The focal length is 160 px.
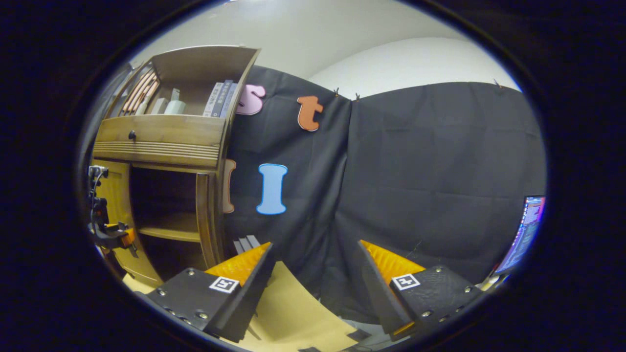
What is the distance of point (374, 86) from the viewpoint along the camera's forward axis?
35.11 inches

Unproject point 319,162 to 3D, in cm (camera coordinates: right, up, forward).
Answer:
(3.9, 11.0, 86.4)

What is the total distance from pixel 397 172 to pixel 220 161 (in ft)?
2.335

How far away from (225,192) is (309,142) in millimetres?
534

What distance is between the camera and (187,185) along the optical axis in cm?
49.2

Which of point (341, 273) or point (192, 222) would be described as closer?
point (192, 222)

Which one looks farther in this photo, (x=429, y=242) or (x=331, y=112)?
(x=331, y=112)

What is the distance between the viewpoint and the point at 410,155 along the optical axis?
61.6cm

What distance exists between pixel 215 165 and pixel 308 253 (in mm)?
831

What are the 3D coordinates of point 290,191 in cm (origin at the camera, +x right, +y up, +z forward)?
(-11.5, -7.5, 80.4)

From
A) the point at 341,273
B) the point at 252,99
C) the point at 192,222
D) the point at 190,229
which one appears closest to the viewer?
the point at 190,229

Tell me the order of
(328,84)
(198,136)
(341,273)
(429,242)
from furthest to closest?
(328,84) > (341,273) > (429,242) > (198,136)

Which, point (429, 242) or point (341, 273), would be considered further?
point (341, 273)

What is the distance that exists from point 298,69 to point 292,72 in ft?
0.337

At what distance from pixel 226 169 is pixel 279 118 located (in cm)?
39.5

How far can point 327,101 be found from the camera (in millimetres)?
889

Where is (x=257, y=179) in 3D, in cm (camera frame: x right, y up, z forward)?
(-26.0, 0.1, 70.3)

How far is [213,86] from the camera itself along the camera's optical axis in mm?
494

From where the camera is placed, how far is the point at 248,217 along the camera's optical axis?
2.244ft

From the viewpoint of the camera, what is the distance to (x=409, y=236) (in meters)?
0.552

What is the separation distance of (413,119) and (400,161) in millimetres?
269

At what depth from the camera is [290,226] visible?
2.624 ft

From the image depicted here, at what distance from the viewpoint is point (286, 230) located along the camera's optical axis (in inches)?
31.13
